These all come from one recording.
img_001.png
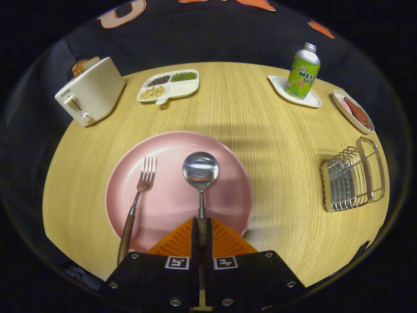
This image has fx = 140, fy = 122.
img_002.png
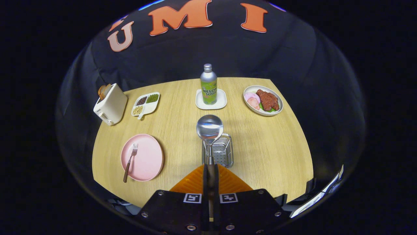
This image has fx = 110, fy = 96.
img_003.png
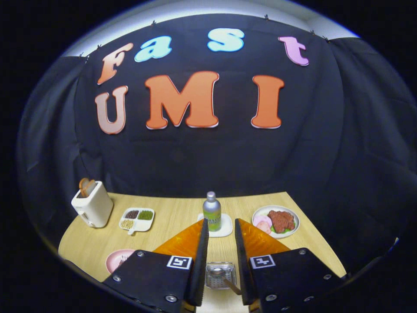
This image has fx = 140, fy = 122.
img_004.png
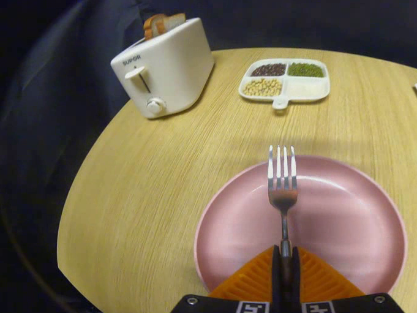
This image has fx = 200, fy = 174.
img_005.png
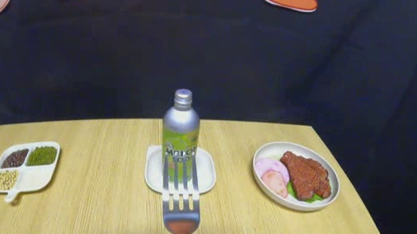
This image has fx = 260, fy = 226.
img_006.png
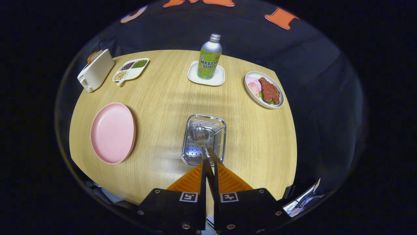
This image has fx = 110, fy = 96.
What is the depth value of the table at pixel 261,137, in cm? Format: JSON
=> {"result_cm": 31}
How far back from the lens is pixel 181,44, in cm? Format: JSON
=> {"result_cm": 43}
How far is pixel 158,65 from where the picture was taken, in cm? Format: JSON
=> {"result_cm": 36}
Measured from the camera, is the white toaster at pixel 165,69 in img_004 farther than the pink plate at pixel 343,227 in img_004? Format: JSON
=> {"result": true}
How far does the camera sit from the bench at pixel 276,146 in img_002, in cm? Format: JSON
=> {"result_cm": 32}
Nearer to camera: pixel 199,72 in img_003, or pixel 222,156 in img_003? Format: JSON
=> {"result": "pixel 199,72 in img_003"}
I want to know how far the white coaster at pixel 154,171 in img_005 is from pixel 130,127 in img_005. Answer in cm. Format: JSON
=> {"result_cm": 20}
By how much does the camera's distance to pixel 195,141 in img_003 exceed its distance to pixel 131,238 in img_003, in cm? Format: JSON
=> {"result_cm": 27}
